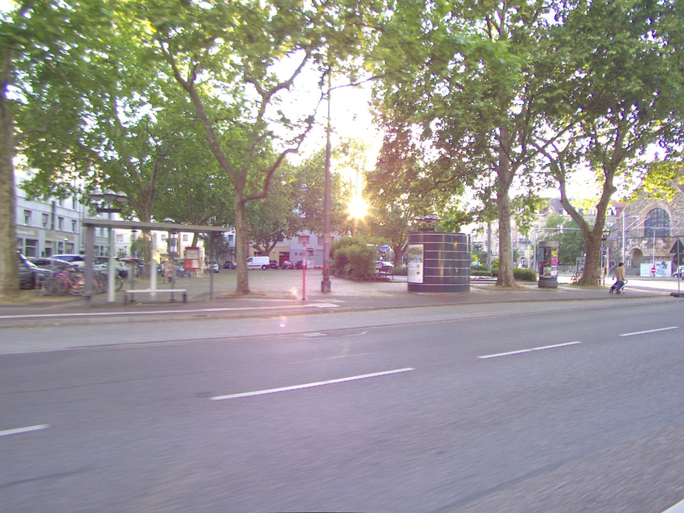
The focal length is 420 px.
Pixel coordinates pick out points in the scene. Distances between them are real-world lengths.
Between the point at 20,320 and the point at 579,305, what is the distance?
58.6ft

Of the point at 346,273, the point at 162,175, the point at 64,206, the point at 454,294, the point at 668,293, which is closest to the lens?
the point at 454,294

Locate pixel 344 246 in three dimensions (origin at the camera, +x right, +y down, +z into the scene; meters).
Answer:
(0.15, -0.74, 33.90)

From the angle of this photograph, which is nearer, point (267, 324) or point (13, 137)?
point (267, 324)

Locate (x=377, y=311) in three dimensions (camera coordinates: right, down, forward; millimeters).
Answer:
(1134, 1713, 13683)

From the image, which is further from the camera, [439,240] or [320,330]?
[439,240]

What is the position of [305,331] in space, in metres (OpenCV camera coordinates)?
(-0.88, 1.69, 9.84)

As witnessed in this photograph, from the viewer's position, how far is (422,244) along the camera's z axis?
63.7ft

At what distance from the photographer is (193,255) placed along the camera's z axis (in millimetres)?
14447

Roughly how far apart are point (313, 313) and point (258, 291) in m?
5.26

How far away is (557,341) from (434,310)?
5979 millimetres

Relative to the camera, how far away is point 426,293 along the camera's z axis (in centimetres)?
1900

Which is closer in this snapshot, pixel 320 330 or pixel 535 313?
pixel 320 330

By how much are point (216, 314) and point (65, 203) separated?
2179 inches

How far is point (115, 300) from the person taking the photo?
13.4 m

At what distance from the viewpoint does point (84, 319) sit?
33.1 ft

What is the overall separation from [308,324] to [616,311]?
10.4m

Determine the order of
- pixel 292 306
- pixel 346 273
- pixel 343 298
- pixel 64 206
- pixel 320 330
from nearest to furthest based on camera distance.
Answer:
1. pixel 320 330
2. pixel 292 306
3. pixel 343 298
4. pixel 346 273
5. pixel 64 206

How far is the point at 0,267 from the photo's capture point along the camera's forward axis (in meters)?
13.0

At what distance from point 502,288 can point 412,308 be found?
9415 mm

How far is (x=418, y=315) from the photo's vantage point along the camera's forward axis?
12.9 m

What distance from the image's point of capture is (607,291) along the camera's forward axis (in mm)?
21901

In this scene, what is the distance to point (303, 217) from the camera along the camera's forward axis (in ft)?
248
